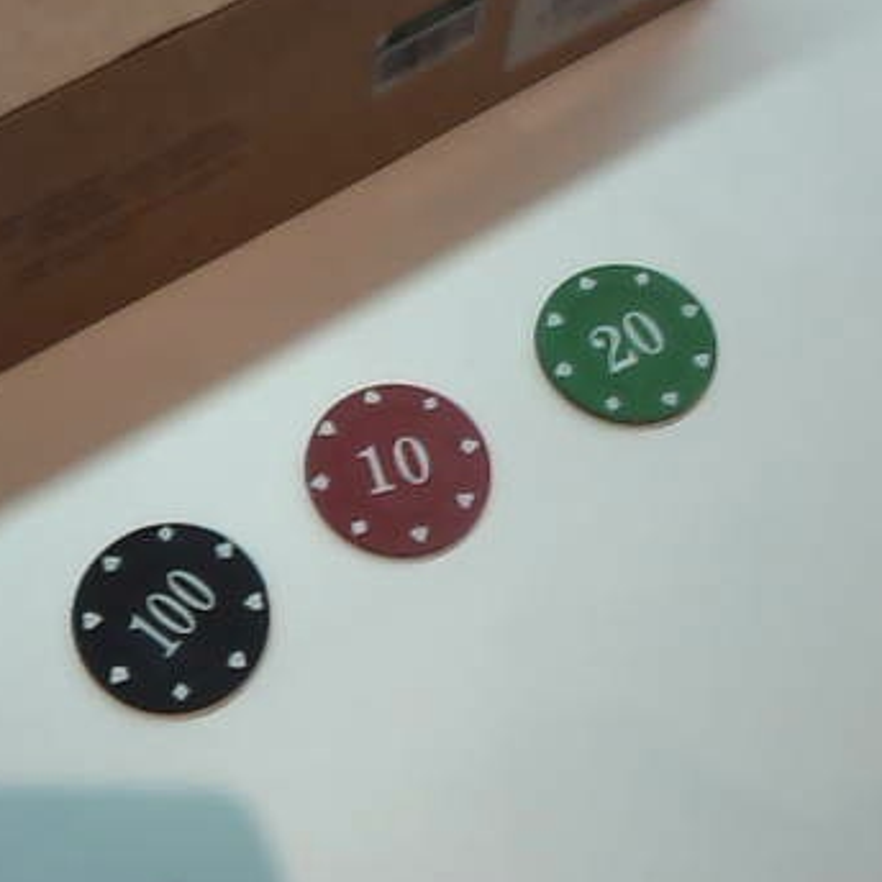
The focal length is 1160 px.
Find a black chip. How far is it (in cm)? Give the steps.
Position in the image: (170, 619)
Edge pixels: (73, 619), (267, 619)
Size in the image = 267 - 73 = 194 px
Actual size ≈ 3.8 cm
Distance from the camera = focal length * actual size / size in the image = 1160 * 3.8 / 194 = 22.7 cm
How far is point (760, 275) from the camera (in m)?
0.260
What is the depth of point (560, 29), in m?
0.265
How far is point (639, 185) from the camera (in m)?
0.268
